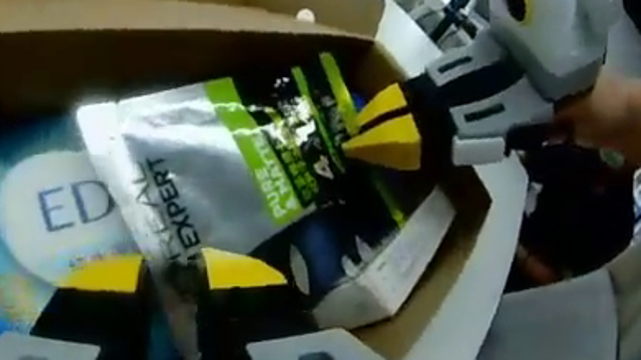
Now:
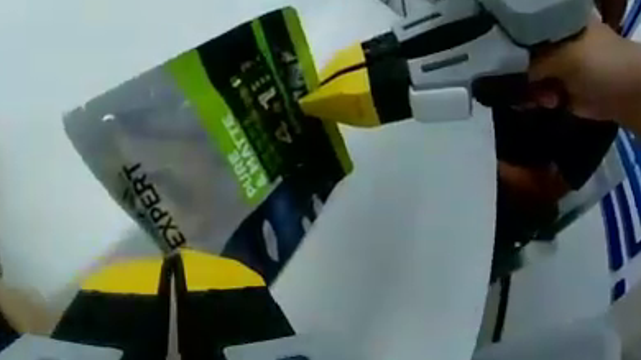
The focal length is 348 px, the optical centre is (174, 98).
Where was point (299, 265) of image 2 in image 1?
hidden
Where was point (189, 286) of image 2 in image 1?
on the gripper
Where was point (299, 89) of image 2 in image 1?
moved
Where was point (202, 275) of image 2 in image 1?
on the gripper
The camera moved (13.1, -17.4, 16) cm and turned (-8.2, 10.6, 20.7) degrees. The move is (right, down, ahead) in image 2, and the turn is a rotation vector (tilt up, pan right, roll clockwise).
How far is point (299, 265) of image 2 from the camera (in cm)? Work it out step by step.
In image 1: hidden, so can't triangulate
Estimated depth ≈ 19.2 cm
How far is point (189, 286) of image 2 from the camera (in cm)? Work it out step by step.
In image 1: it moves with the camera, so can't triangulate
Estimated depth ≈ 8.1 cm
